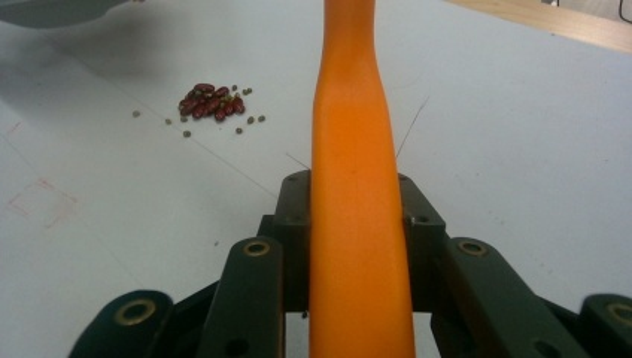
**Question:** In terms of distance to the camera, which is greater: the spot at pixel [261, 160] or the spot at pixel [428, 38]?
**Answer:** The more distant is the spot at pixel [428, 38].

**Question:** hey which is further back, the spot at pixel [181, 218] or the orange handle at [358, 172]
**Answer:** The spot at pixel [181, 218] is the more distant one.

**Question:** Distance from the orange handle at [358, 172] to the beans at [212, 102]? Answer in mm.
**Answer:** About 206 millimetres.

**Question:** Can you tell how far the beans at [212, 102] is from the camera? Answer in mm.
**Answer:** The depth is 261 millimetres.

